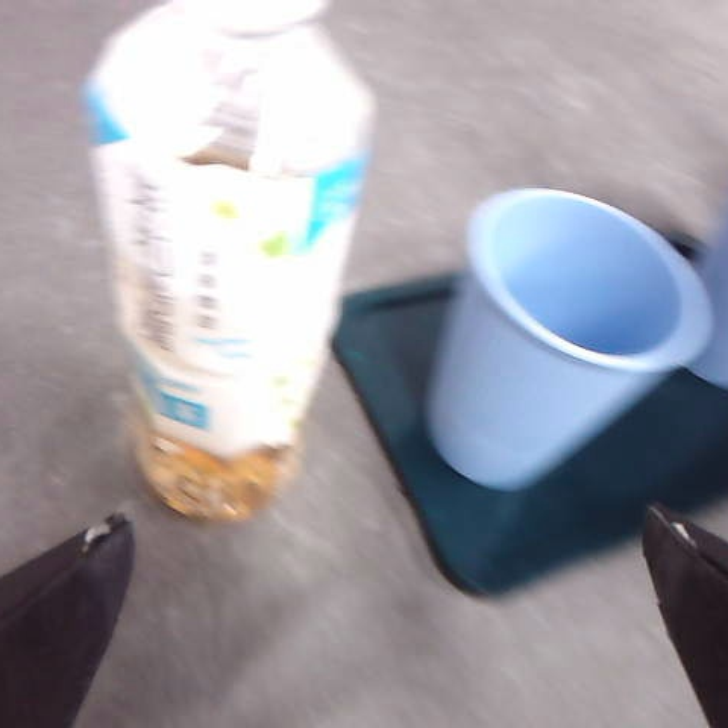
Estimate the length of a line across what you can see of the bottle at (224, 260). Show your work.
Actual span: about 5.9 cm
Endpoints: (114, 260), (343, 260)
Span in pixels = 343 - 114 = 229 px
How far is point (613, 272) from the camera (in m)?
0.274
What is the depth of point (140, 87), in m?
0.148
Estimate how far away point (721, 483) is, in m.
0.337
